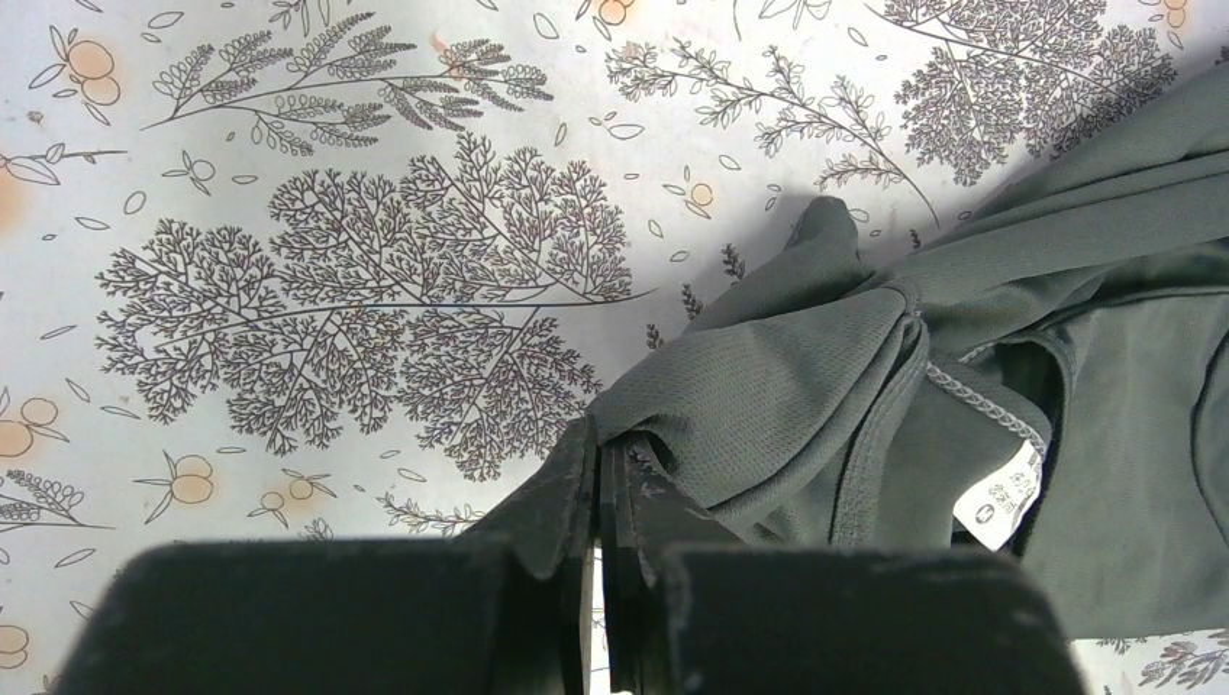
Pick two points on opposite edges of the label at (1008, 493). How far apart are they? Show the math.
Physical size ≈ 2.9 cm
Edge pixels: (970, 531), (1041, 461)
Size in the image = √((1041 − 970)² + (531 − 461)²) = 100 px
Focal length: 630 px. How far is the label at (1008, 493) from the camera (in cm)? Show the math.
Depth = focal length × physical size / size in the image = 630 × 2.9 / 100 = 18.3 cm
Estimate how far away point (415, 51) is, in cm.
18.1
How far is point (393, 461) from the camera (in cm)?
19.5
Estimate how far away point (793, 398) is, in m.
0.145
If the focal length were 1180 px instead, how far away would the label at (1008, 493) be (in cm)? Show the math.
Depth = focal length × physical size / size in the image = 1180 × 2.9 / 100 = 34.2 cm
